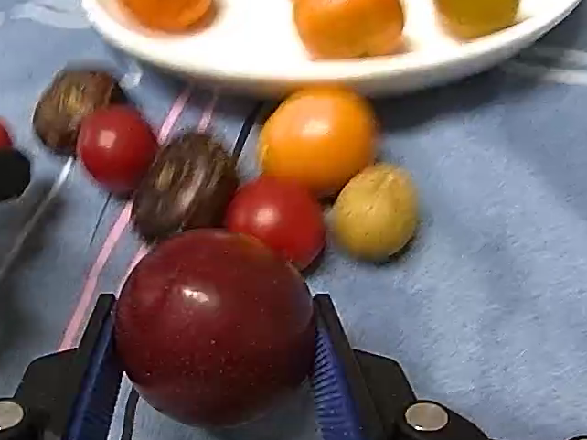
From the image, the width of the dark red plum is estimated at 0.039 meters.
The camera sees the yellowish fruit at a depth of 0.154 meters.
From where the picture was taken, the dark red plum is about 0.096 meters away.
